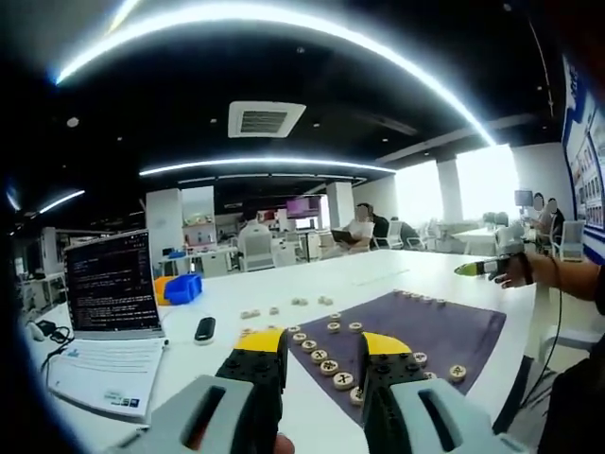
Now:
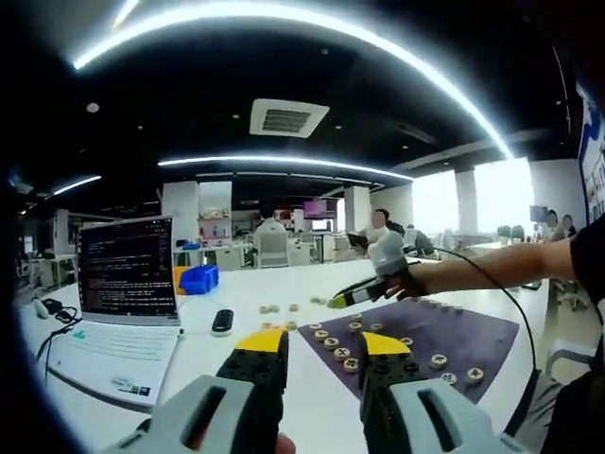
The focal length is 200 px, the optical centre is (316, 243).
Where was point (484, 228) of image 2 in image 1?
[469, 215]
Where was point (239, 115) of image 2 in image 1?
[217, 119]
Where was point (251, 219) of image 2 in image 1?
[236, 223]
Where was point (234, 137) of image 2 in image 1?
[213, 141]
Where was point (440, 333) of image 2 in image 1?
[421, 329]
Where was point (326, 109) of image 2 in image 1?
[303, 107]
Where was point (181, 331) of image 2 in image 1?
[166, 342]
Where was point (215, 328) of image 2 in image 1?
[197, 337]
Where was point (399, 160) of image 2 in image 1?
[380, 153]
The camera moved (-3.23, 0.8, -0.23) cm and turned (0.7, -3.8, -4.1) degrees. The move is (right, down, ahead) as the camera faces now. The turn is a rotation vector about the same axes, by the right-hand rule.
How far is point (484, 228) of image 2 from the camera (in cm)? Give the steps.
Same point in image 1: (469, 215)
Lens distortion: too large to triangulate
Depth by eye ~ 353.2 cm
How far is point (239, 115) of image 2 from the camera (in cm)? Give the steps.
Same point in image 1: (217, 119)
Lens distortion: too large to triangulate
Depth by eye ~ 222.2 cm
